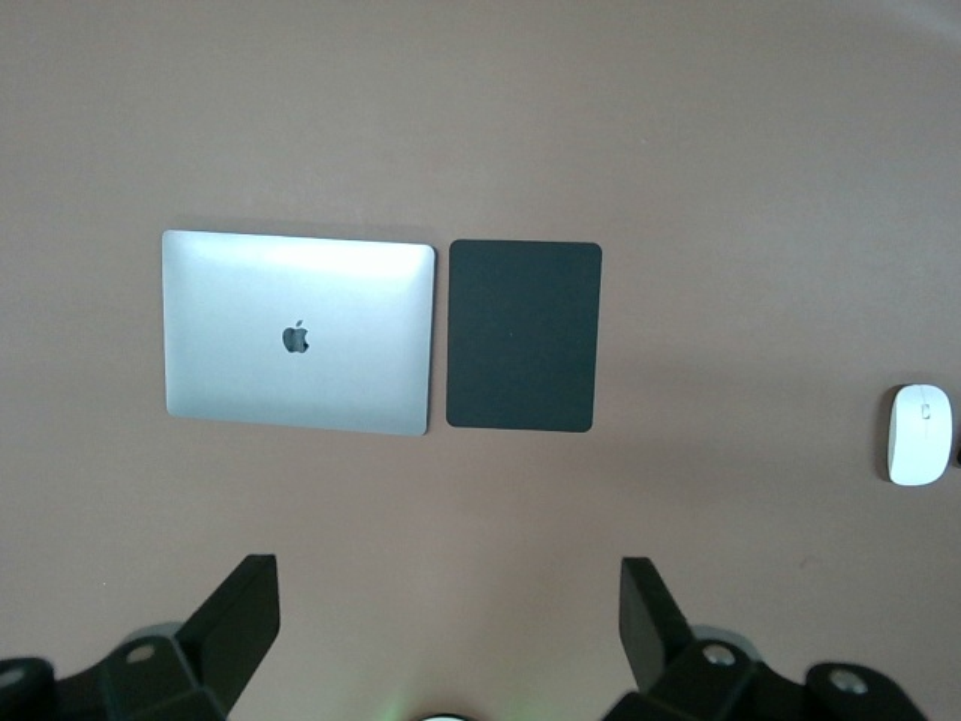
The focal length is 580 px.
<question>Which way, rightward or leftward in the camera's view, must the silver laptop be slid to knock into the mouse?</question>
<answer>Rightward.</answer>
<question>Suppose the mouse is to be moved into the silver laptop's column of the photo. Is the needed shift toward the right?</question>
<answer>No.</answer>
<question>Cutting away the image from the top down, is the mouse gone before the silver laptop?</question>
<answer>No.</answer>
